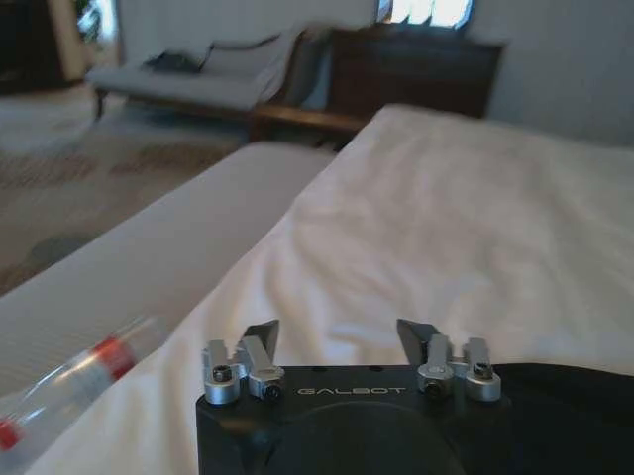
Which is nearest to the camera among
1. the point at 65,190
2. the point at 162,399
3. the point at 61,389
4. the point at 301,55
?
the point at 162,399

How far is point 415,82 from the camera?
8.487 ft

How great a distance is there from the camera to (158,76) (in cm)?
292.0

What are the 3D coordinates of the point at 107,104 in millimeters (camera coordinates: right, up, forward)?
(-1856, 1211, 3430)

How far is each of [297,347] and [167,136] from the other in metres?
2.839

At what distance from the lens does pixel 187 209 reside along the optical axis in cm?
97.4

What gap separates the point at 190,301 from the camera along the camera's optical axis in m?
0.680

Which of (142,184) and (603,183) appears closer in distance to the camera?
(603,183)

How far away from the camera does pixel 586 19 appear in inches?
100.52

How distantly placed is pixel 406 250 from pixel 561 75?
2.953 meters

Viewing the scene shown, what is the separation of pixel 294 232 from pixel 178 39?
3369 millimetres

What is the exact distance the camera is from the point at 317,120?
1501 mm

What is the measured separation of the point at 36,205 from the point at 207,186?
1.208 m

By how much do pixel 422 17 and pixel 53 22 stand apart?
10.443 feet

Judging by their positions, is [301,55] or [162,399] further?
[301,55]

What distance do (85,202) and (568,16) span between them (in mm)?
3141

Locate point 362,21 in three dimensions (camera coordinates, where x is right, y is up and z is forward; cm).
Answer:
(32.7, 162.9, 287.4)

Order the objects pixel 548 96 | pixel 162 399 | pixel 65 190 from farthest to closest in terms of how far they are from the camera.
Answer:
1. pixel 548 96
2. pixel 65 190
3. pixel 162 399

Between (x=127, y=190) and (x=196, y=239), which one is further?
(x=127, y=190)

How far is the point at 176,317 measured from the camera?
0.641 metres

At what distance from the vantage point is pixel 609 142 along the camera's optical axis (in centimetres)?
282.3

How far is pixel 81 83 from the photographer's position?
12.987 feet

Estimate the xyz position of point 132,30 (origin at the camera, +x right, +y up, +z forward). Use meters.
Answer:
(-1.583, 1.805, 3.315)
